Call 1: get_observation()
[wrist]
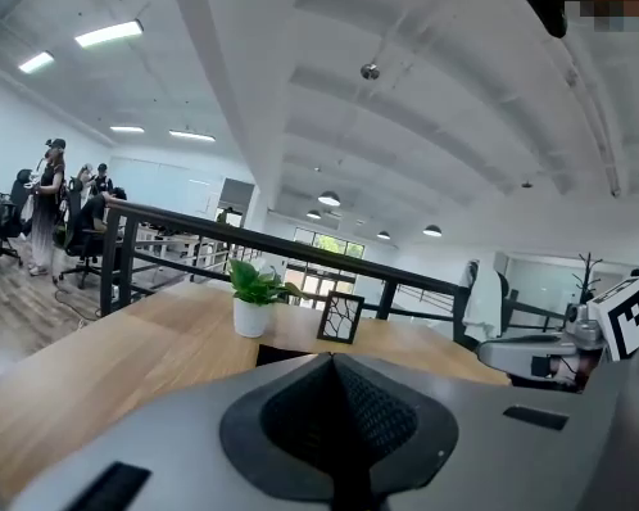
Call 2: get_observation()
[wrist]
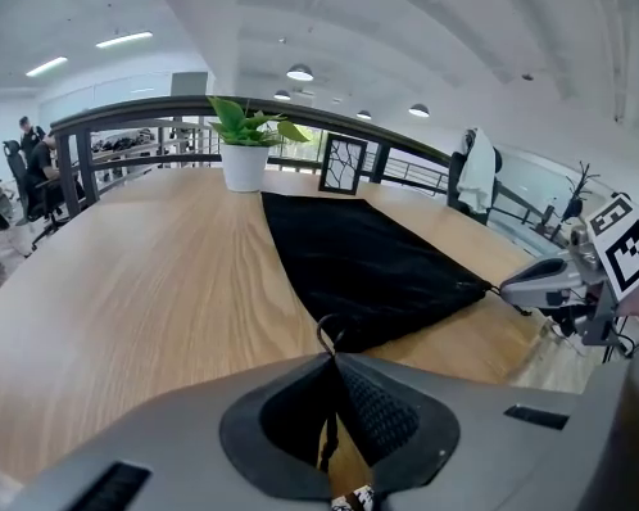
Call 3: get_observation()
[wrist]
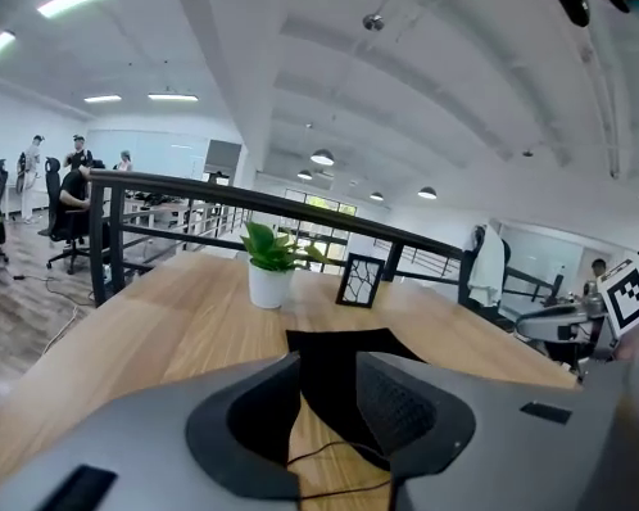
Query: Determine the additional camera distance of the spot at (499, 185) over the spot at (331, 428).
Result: Roughly 3.64 meters.
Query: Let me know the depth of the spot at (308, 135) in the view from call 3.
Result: It's roughly 4.89 meters from the lens.
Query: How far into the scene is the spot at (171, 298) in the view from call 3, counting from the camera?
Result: Depth: 0.35 meters.
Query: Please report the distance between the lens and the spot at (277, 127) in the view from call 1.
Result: It's roughly 3.32 meters from the lens.
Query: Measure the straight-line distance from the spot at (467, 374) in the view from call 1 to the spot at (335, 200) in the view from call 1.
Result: I get 4.10 meters.
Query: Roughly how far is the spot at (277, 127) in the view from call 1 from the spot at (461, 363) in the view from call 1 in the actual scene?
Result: My estimate is 4.19 meters.
